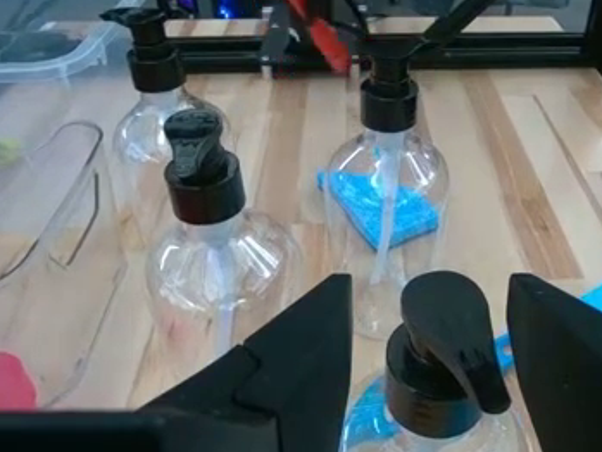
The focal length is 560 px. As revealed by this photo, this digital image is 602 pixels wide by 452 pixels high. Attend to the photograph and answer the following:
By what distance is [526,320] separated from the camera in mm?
91

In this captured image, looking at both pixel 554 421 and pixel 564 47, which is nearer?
pixel 554 421

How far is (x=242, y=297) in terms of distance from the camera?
0.255 meters

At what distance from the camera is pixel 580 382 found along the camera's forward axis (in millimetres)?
72

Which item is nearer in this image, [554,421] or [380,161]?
[554,421]

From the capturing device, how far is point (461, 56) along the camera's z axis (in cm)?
66.2

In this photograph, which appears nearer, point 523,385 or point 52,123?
point 523,385

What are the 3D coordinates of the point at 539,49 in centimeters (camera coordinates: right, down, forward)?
(30.0, -22.3, 66.2)

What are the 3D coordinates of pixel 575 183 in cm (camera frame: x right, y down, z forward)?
(24.7, -3.8, 47.3)

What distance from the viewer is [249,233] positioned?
0.848ft

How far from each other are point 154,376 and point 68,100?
215mm

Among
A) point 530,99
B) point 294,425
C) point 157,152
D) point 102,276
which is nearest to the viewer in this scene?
point 294,425

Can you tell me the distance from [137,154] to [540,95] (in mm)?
458

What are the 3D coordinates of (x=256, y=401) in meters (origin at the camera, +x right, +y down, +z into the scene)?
(-0.005, 0.019, 0.062)

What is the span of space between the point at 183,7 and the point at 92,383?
2.382 metres

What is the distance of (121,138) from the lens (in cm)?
36.0

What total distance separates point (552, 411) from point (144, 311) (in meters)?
0.356

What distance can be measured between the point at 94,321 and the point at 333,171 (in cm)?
20.5

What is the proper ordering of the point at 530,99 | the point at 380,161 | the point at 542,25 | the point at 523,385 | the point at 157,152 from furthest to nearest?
the point at 542,25 > the point at 530,99 > the point at 157,152 > the point at 380,161 > the point at 523,385

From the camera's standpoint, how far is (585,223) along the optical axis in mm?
431

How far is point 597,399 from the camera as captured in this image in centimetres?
6.8

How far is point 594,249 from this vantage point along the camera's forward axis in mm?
409

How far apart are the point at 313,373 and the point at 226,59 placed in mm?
667
